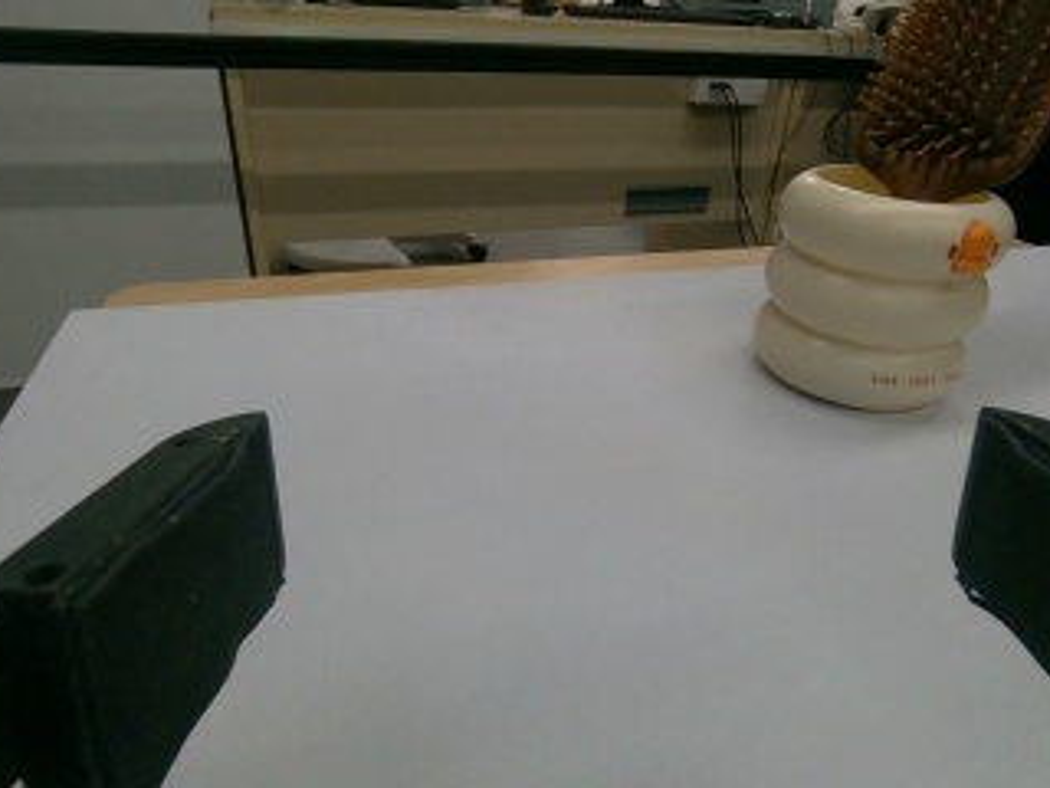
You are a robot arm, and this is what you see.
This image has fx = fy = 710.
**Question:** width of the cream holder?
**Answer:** 9.8cm.

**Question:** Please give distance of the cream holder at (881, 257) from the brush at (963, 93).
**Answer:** 8.9cm.

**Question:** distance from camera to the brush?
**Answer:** 31.4cm.

